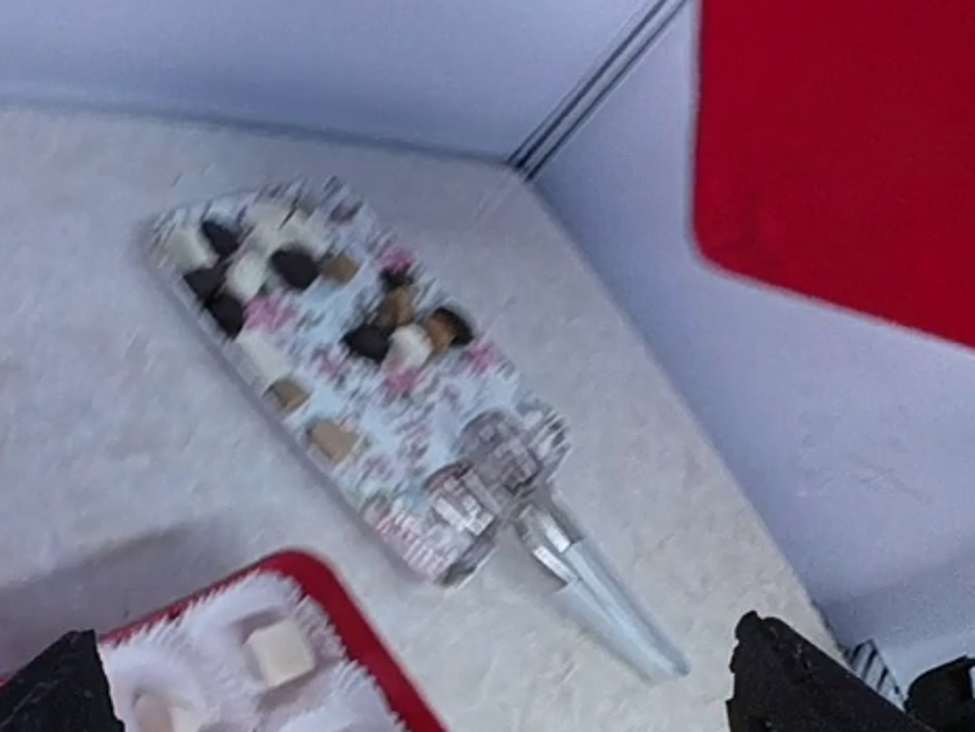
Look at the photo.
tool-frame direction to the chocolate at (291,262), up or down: Down.
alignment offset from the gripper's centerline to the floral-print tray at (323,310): 2.4 inches to the left, 5.4 inches down.
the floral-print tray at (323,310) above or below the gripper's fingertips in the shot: Above.
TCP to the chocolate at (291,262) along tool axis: 15.8 inches.
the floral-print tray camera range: 20.2 inches.
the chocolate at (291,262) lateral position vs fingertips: 3.2 inches to the left.
